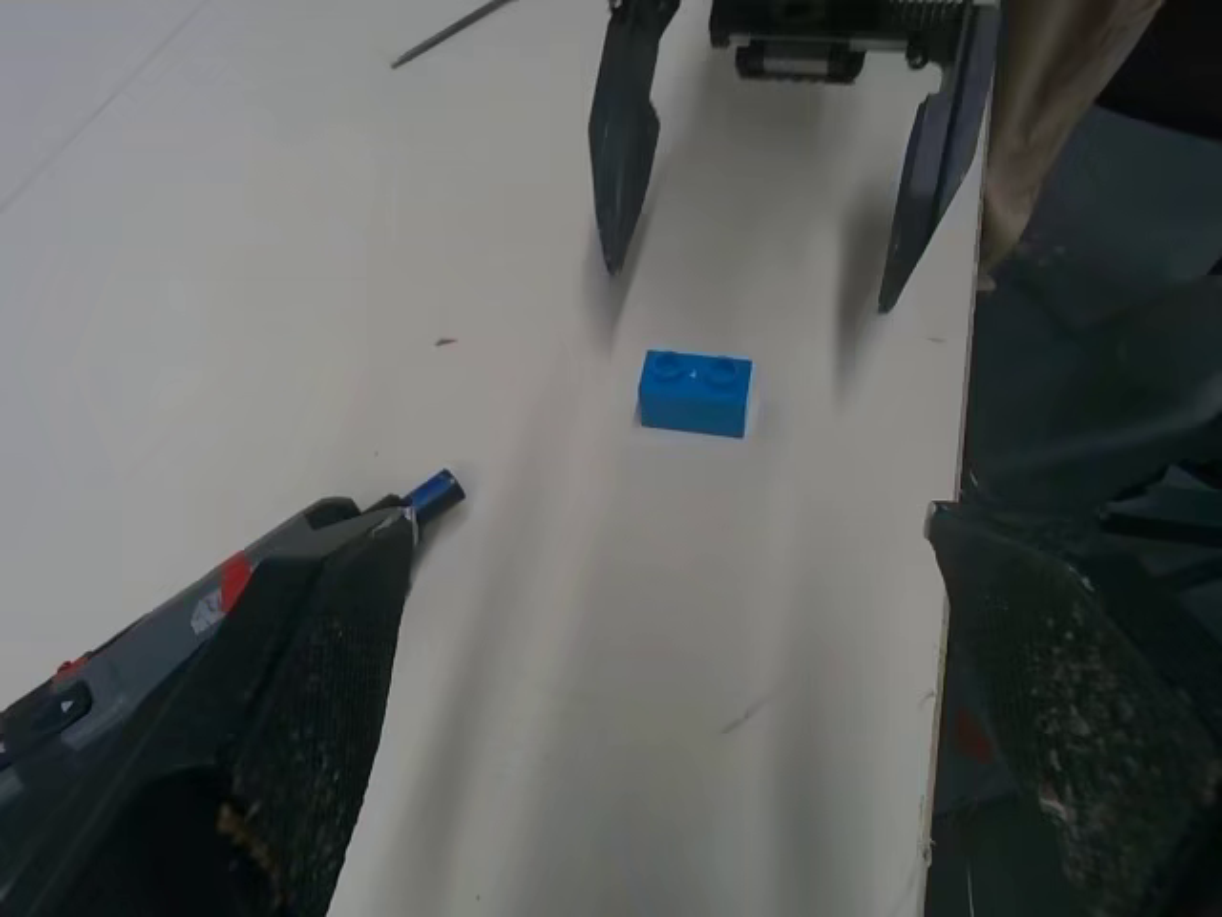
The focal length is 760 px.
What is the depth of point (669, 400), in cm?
22.4
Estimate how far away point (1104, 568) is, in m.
0.073
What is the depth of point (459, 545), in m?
0.222
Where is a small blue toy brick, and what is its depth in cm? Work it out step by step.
Location: (694, 392)
Edges: (641, 386), (747, 399)
Apparent size = √((747 − 641)² + (399 − 386)²) = 107 px
Real size ≈ 3.1 cm
Depth = focal length × real size ÷ apparent size = 760 × 3.1 ÷ 107 = 22.0 cm
